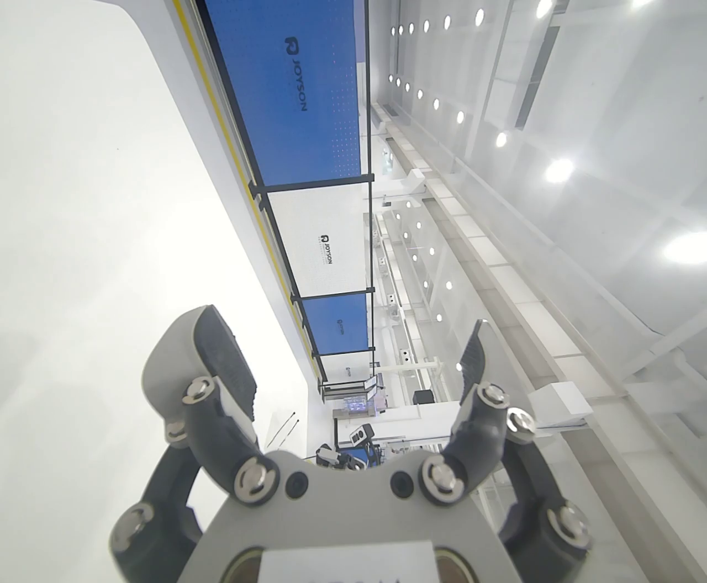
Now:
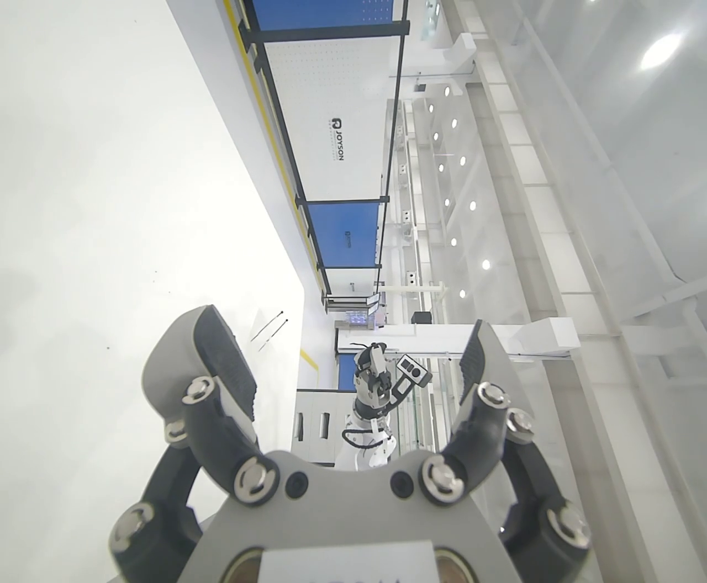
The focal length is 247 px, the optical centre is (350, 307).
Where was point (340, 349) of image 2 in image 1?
[341, 443]
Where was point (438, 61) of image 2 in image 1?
[398, 186]
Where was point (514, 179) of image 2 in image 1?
[478, 262]
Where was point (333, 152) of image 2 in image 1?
[323, 258]
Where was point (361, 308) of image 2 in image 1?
[359, 393]
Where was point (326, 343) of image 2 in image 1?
[325, 436]
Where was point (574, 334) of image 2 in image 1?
[582, 398]
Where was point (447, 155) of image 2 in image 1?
[418, 248]
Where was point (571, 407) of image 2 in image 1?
[603, 482]
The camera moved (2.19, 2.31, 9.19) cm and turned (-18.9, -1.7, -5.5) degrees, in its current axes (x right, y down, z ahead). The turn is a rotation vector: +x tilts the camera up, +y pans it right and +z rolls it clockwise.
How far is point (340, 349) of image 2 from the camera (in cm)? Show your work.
In image 1: (341, 443)
Lens distortion: small
With the camera's turn undone = (341, 443) rotated by (18.9, 1.7, 5.5) degrees = (341, 349)
Disparity in x = 341 - 340 = 1 px, too small to triangulate
Depth ≈ 403.3 cm
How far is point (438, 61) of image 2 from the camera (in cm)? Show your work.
In image 1: (398, 186)
Lens distortion: small
With the camera's turn undone = (398, 186) rotated by (18.9, 1.7, 5.5) degrees = (439, 66)
Disparity in y = 66 - 61 = 5 px, too small to triangulate
Depth ≈ 474.7 cm
